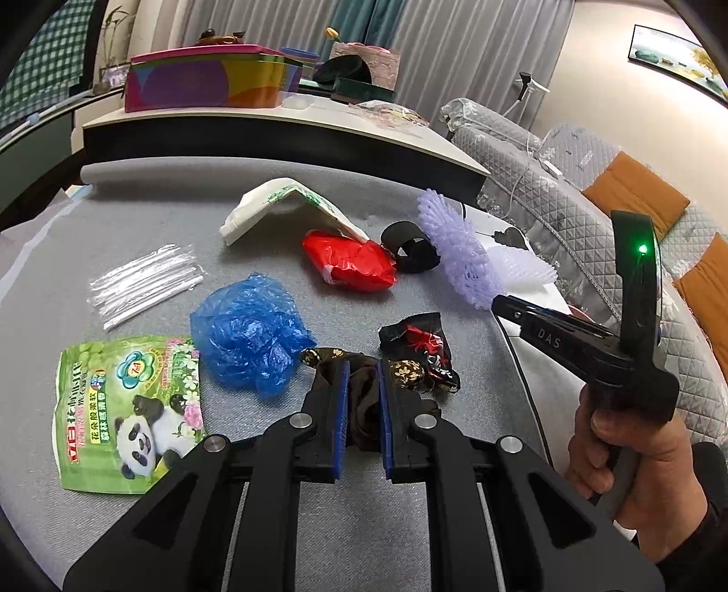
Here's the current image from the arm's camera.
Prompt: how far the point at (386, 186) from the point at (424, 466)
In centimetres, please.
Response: 29.3

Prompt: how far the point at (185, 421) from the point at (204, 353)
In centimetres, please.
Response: 4.1

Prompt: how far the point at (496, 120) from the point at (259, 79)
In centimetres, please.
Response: 170.5

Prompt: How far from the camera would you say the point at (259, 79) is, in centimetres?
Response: 24.1

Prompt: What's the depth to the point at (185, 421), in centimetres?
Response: 10.2

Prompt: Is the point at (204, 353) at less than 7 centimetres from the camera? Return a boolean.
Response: false

